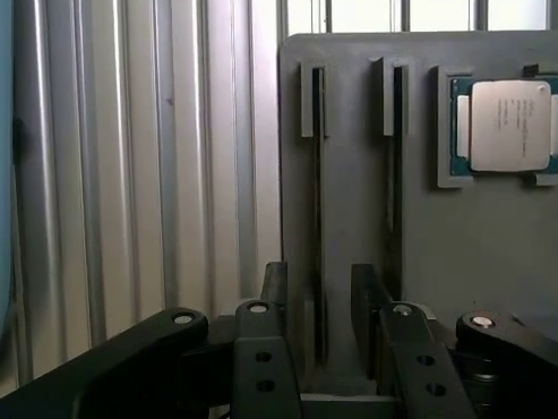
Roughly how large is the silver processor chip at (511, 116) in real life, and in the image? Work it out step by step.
Real size ≈ 4.2 cm
Edges: (511, 80), (511, 171)
Size in pixels = 171 − 80 = 91 px
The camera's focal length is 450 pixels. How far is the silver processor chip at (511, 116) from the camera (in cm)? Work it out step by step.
Depth = focal length × real size ÷ size in pixels = 450 × 4.2 ÷ 91 = 20.8 cm
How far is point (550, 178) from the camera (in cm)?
21.1
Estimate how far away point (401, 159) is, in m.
0.199
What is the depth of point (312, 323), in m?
0.217
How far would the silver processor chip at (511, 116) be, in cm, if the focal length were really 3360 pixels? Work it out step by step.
Depth = focal length × real size ÷ size in pixels = 3360 × 4.2 ÷ 91 = 155.1 cm
